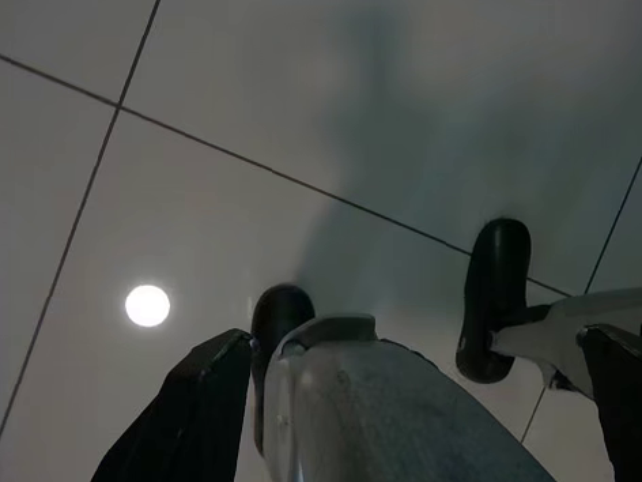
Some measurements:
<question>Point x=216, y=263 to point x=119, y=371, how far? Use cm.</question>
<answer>14.9</answer>
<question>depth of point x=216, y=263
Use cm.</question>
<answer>57.7</answer>
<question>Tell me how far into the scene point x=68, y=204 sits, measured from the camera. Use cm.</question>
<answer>55.1</answer>
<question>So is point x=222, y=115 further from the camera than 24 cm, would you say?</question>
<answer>yes</answer>
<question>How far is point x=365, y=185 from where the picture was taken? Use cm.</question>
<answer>58.9</answer>
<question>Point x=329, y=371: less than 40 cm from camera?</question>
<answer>yes</answer>
